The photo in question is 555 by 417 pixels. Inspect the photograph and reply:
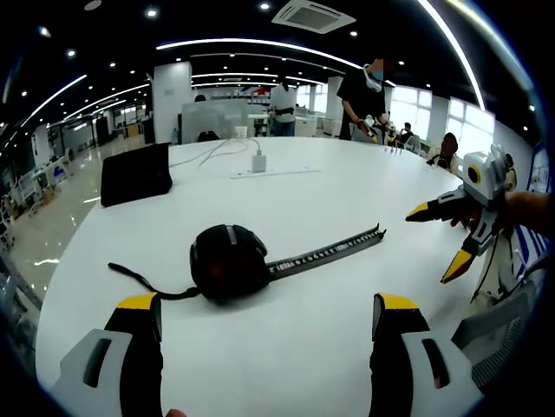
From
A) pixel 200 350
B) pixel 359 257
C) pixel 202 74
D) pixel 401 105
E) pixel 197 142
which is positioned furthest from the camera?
pixel 202 74

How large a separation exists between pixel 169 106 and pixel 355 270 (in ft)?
17.854

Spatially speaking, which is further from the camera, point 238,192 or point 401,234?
point 238,192

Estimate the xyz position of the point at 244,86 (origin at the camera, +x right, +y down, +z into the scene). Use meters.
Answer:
(-1.000, -4.319, 5.196)

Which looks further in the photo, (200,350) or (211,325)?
(211,325)

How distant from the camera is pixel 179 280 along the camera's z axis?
22.0 centimetres

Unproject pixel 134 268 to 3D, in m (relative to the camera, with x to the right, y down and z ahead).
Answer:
(-0.219, 0.090, 0.221)

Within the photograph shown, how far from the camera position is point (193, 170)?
0.561m

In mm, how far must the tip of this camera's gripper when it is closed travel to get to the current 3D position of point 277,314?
99

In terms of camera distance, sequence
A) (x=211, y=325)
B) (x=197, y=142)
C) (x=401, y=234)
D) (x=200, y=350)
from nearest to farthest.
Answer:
(x=200, y=350) → (x=211, y=325) → (x=401, y=234) → (x=197, y=142)

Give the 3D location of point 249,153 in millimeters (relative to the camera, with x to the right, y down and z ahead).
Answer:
(-101, -249, 746)

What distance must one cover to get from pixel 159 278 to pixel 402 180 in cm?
86.0

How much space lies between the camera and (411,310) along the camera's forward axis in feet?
0.217

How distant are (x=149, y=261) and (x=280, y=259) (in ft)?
0.690

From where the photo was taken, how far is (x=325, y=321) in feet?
0.601

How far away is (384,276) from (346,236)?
4.13 inches

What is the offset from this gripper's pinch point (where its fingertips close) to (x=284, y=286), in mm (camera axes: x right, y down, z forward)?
(11, 39, 113)

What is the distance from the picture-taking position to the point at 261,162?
533mm

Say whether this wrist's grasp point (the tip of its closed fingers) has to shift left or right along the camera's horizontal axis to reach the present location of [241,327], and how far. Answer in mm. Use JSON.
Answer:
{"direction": "left", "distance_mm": 39}

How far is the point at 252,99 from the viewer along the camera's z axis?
5095mm

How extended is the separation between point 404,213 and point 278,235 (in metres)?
0.355

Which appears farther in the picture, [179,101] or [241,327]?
[179,101]

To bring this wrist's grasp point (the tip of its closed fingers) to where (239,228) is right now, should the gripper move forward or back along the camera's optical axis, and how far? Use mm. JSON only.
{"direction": "forward", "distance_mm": 81}

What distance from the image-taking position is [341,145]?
107.4cm

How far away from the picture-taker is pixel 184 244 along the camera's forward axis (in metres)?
0.280

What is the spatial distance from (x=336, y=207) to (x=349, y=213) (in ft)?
0.112

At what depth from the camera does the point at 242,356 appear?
146 millimetres
